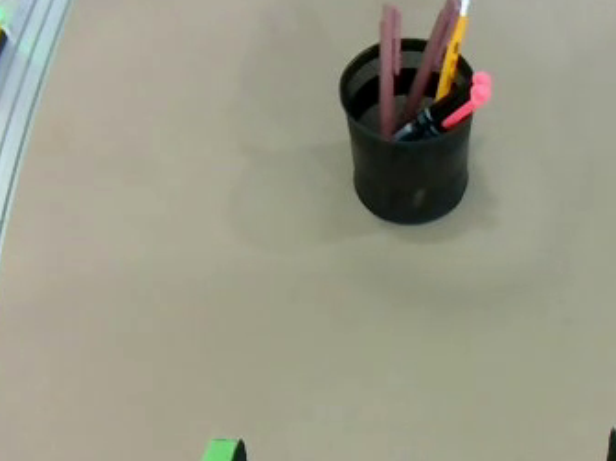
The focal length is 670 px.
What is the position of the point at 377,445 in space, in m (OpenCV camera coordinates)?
(0.040, 0.131, 0.391)

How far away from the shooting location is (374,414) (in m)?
0.400

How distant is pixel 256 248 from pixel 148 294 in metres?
0.084

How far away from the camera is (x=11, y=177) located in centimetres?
71.1

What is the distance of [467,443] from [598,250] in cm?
16.2

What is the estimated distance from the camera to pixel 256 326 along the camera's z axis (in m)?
0.441

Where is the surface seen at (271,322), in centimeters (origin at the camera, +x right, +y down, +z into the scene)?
(-2.5, 6.0, 44.0)

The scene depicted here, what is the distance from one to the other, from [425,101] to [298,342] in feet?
0.578

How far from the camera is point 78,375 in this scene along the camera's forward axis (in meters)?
0.444

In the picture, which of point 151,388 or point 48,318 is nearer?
point 151,388

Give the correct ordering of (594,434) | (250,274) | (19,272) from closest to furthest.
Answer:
1. (594,434)
2. (250,274)
3. (19,272)

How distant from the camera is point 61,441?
0.423 meters

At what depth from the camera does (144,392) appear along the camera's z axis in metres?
0.431

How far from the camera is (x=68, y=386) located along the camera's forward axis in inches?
17.35

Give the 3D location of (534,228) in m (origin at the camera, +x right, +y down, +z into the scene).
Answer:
(0.155, -0.002, 0.444)

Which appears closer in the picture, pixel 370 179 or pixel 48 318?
pixel 370 179

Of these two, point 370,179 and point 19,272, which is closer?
point 370,179

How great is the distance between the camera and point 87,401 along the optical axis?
1.423ft

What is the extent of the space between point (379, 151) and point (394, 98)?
47 mm

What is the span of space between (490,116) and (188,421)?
0.310 meters

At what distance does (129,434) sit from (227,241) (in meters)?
0.150

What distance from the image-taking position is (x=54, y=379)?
445mm

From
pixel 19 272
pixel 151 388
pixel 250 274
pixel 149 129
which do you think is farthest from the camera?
pixel 149 129
